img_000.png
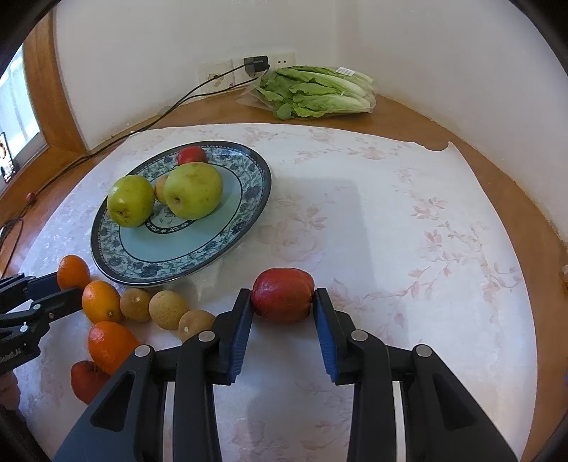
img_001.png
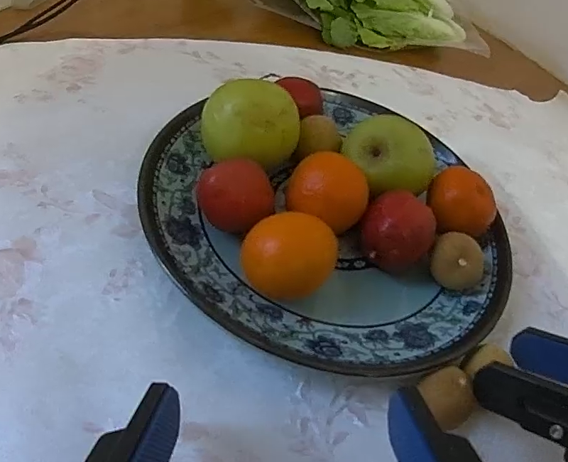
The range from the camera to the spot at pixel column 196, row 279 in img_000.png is 5.4 in.
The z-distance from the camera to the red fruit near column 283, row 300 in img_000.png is 4.1 in.
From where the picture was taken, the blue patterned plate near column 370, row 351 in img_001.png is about 5.9 in away.
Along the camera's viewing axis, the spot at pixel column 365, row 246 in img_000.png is 5.9 in out.
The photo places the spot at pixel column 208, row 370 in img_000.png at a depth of 2.5 in.
